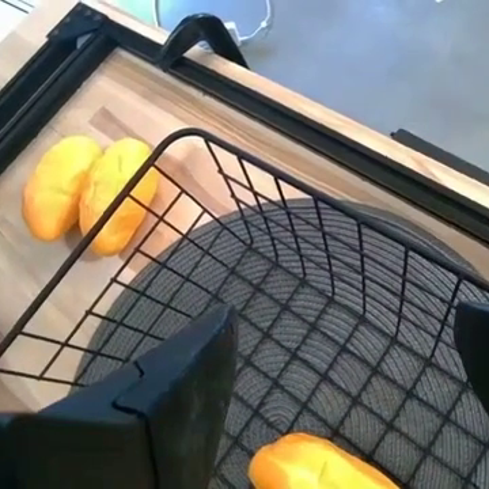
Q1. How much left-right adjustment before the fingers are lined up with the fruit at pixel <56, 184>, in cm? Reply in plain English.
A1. The lateral move that lines the hand up with the fruit at pixel <56, 184> is 25.2 cm to the left.

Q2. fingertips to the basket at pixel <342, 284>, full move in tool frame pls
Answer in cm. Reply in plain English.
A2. The hand-frame displacement from the fingertips to the basket at pixel <342, 284> is 1.8 cm to the right, 9.7 cm down and 22.2 cm forward.

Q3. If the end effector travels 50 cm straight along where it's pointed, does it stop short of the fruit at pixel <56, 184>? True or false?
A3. false

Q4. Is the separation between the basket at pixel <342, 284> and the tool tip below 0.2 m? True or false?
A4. false

